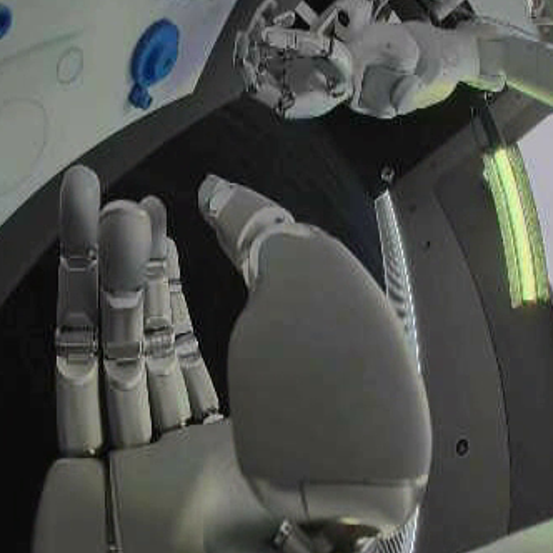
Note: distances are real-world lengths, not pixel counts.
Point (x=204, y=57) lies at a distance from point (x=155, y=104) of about 9.2 cm.
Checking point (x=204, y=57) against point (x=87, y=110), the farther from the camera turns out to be point (x=204, y=57).
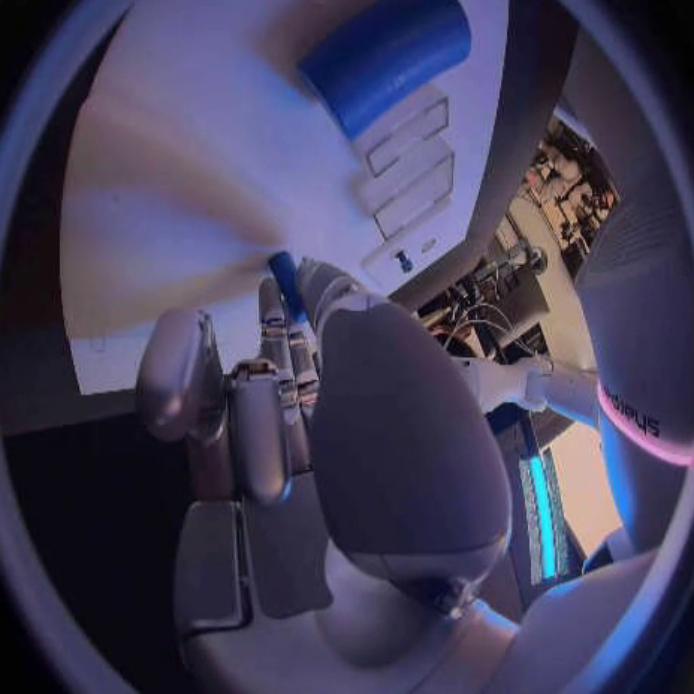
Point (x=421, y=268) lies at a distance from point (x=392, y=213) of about 20.8 cm.
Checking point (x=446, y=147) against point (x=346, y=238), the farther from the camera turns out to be point (x=346, y=238).
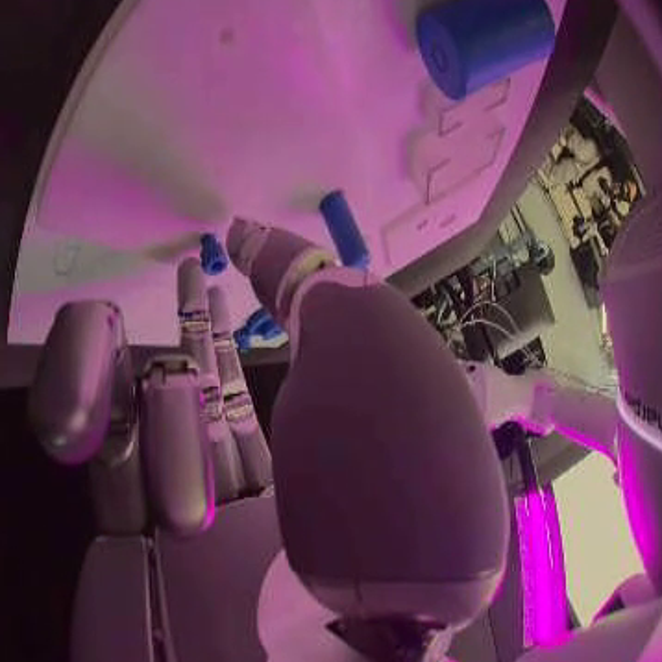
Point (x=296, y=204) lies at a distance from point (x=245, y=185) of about 4.0 cm.
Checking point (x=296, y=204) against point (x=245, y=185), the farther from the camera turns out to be point (x=296, y=204).
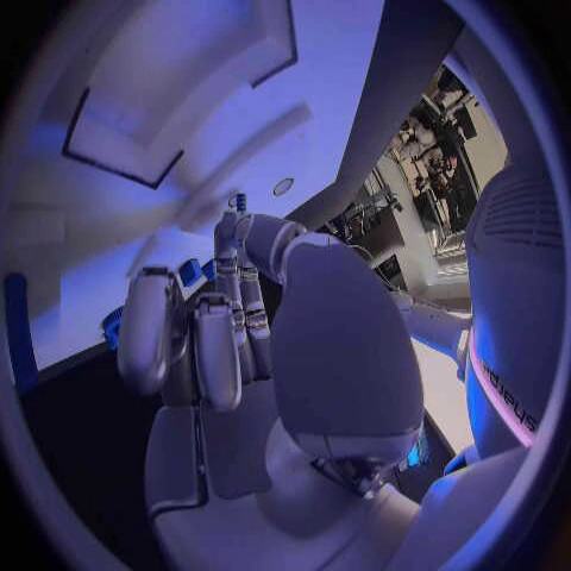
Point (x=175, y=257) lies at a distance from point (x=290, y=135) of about 12.9 cm.
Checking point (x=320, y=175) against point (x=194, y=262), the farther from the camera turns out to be point (x=320, y=175).
